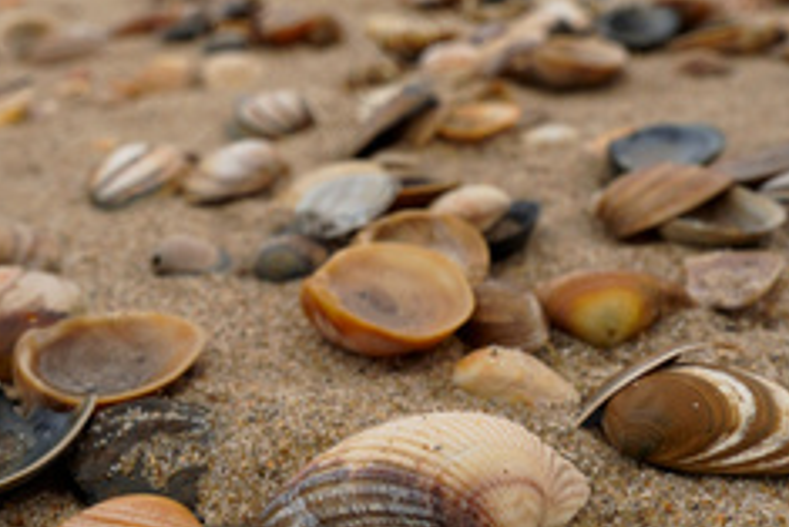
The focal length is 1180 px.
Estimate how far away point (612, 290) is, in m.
0.192
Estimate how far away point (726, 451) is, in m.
0.157
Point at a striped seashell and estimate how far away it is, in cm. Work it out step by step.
Location: (431, 491)
Edge pixels: (266, 508), (582, 478)
Size in the image = √((582 − 266)² + (508 − 478)²) = 317 px
Actual size ≈ 4.0 cm
Distance = focal length × actual size ÷ size in the image = 1180 × 4.0 ÷ 317 = 14.9 cm
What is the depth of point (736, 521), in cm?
15.0
